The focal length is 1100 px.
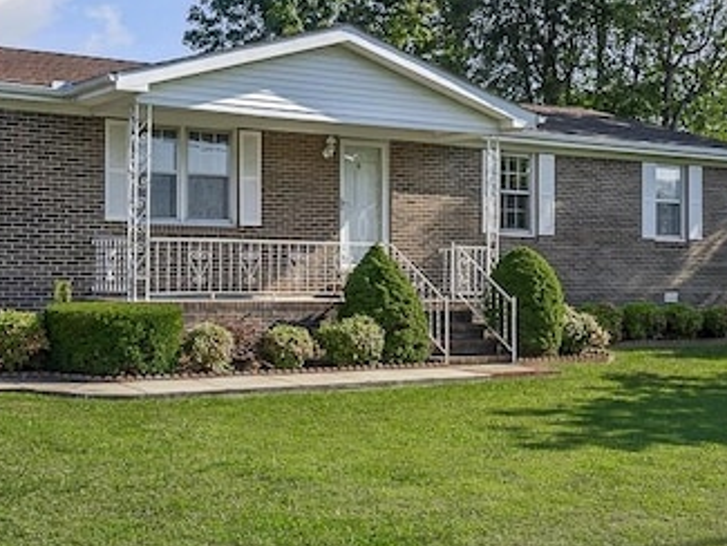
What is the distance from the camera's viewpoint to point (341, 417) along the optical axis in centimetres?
980

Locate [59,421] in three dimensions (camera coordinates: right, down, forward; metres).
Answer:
(-2.47, 1.21, 8.87)

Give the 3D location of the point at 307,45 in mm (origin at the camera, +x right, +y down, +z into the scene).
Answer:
(-734, -2999, 14443)

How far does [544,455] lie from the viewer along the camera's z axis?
8.31 metres

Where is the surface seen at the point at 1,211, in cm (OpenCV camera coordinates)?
(-456, -77, 1354)

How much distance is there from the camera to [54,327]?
11705 millimetres

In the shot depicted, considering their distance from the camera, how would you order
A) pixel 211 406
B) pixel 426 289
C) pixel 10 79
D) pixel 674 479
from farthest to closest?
pixel 426 289 → pixel 10 79 → pixel 211 406 → pixel 674 479

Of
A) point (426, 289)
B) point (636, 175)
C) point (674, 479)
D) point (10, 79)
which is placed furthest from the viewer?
point (636, 175)

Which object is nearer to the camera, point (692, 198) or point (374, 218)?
point (374, 218)

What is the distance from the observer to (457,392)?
11490 millimetres

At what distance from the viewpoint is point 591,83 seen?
119ft

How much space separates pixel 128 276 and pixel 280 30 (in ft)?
74.6

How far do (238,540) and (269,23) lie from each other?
102 feet

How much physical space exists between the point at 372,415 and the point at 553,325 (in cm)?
537

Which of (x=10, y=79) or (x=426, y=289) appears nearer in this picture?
(x=10, y=79)

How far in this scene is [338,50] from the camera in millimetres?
14891

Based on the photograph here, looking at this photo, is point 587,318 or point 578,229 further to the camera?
point 578,229

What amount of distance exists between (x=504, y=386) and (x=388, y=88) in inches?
201

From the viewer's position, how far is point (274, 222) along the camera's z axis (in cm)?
1608

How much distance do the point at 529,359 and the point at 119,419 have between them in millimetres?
6924

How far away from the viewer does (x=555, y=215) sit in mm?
19275

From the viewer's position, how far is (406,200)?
17.4m

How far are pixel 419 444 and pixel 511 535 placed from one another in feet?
8.61
